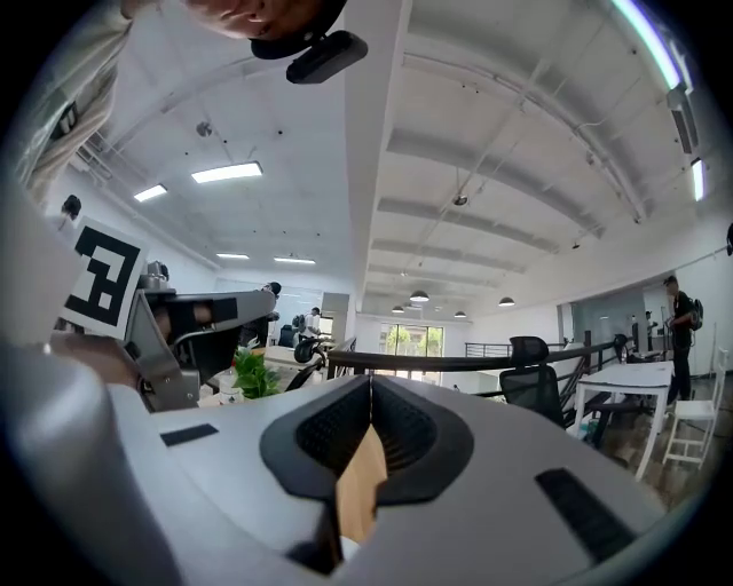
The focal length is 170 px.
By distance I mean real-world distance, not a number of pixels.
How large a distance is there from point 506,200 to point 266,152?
447.0 cm

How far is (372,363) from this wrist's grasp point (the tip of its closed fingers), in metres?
0.816

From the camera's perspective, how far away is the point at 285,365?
1604 mm

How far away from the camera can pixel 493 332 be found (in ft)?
19.583

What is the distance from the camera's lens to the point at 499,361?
89.6 cm

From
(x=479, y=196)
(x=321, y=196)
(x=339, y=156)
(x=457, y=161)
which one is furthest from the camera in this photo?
(x=321, y=196)

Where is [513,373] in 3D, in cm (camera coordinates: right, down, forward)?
(84.3, 48.4, 78.9)

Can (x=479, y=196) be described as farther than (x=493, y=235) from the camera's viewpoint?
No

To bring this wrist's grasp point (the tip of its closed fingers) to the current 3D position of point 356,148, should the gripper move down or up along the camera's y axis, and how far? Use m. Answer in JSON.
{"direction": "up", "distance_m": 0.919}

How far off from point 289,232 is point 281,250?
1310mm

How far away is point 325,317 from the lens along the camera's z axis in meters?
5.449

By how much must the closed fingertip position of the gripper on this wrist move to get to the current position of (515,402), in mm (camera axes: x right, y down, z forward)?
(804, 554, 575)

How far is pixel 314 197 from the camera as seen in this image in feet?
10.760

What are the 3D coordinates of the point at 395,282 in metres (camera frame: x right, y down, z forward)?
(0.934, -0.345, 6.286)

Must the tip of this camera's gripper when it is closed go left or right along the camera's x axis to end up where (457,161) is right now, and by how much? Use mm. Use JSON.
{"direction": "right", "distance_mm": 1287}

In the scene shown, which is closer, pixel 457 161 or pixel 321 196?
pixel 457 161

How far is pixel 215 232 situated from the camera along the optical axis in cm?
471.2

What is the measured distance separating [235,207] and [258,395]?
500.2 cm

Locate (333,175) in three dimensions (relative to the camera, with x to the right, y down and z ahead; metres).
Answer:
(-0.648, -2.067, 2.715)

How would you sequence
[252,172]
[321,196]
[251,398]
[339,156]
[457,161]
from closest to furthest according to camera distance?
[251,398]
[252,172]
[457,161]
[339,156]
[321,196]

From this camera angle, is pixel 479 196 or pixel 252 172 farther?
pixel 479 196

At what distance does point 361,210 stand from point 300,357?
4.149 ft

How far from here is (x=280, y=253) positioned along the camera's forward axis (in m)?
5.683

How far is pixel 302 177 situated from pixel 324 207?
2.876 ft

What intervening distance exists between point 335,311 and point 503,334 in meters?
6.205

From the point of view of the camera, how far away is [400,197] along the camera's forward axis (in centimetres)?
317.3

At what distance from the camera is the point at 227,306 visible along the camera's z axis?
124 millimetres
